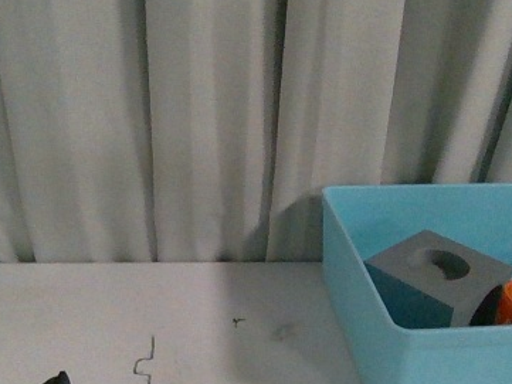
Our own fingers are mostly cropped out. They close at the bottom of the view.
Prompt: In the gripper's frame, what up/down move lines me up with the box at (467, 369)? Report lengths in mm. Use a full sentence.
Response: The up/down offset of the box at (467, 369) from the tool axis, in the tool frame, is 189 millimeters down.

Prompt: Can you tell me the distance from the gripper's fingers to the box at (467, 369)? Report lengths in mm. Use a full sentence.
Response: The gap from the gripper tips to the box at (467, 369) is around 329 millimeters.

